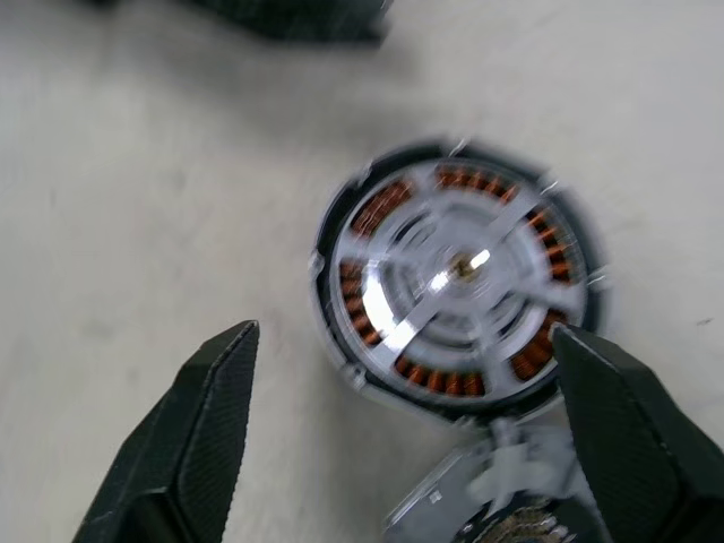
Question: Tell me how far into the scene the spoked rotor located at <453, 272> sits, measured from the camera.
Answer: 13.3 cm.

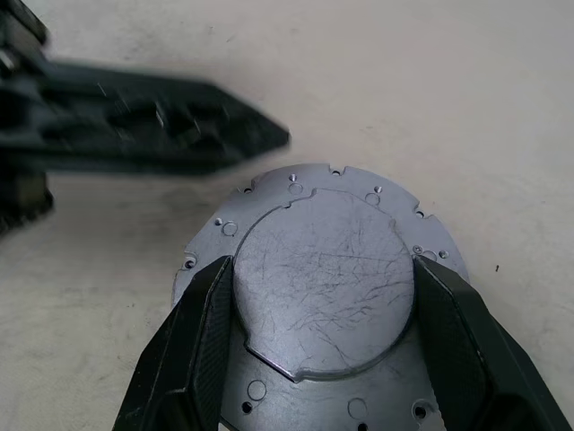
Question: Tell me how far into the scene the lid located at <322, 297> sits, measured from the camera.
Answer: 9.4 cm.

